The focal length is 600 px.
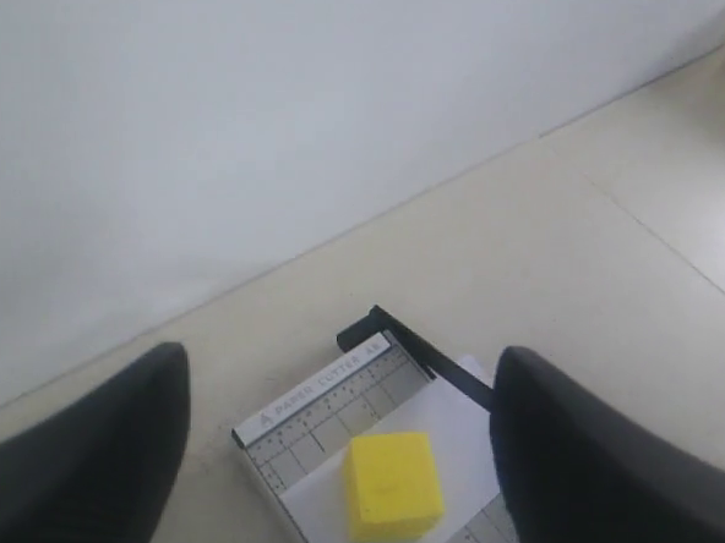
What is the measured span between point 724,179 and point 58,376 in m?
0.87

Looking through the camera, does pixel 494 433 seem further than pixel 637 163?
No

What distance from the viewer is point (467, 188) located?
774 mm

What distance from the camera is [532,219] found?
75.9 cm

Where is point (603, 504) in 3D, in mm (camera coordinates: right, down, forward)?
(31, 30, 80)

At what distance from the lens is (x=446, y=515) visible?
0.50m

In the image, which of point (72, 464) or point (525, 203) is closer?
point (72, 464)

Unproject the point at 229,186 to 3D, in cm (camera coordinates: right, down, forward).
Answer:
(-11.1, -7.1, 50.0)

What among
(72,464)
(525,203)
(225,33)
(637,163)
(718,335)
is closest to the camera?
(72,464)

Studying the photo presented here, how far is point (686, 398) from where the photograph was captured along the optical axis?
637 millimetres

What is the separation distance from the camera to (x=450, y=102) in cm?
62.3

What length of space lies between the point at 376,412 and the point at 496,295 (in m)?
0.22

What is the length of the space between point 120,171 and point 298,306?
264 mm

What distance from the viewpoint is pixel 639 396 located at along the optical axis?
2.066 feet

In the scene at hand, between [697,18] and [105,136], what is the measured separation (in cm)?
86.9

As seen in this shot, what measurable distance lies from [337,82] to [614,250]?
1.443ft

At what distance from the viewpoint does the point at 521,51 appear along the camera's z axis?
634 millimetres

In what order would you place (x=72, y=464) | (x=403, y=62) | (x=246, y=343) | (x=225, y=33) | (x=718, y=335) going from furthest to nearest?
(x=718, y=335), (x=246, y=343), (x=403, y=62), (x=225, y=33), (x=72, y=464)

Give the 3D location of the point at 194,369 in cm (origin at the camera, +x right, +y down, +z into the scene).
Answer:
(-16.1, 9.4, 57.7)

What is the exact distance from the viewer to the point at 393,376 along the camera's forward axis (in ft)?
1.85

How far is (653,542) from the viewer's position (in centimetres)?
6.9

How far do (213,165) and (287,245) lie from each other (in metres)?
0.18
